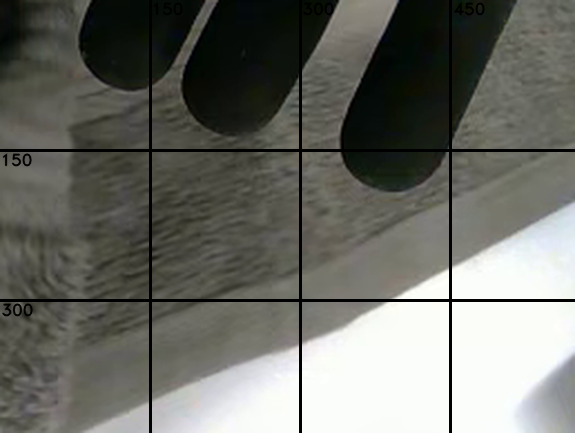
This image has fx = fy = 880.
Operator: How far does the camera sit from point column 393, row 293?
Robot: It's about 251 millimeters away.
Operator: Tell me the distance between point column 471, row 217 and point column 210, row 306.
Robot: About 93 millimeters apart.
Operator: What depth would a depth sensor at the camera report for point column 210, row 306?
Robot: Maybe 215 millimeters.
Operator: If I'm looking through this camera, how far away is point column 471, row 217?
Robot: Estimated at 272 millimeters.
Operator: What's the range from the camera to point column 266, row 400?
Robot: Around 229 millimeters.
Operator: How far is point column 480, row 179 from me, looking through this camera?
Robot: 275 millimeters.
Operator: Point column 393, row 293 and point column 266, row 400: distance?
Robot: About 48 millimeters, straight-line.
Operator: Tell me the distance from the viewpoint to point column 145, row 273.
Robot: About 206 millimeters.
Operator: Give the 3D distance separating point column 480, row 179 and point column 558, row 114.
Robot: Roughly 43 millimeters.
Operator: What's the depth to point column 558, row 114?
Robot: It's about 299 millimeters away.
